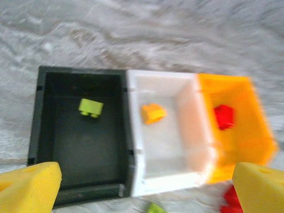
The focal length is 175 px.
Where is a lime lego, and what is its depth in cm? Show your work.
Location: (91, 107)
Edges: (78, 105), (101, 111)
Apparent size = √((101 - 78)² + (111 - 105)²) = 24 px
True size ≈ 3.6 cm
Distance from the camera = focal length × true size / apparent size = 175 × 3.6 / 24 = 26.2 cm
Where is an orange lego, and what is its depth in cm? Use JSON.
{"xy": [153, 112], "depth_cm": 30.0}
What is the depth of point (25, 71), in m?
0.302
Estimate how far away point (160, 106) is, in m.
0.347
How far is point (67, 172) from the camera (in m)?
0.259
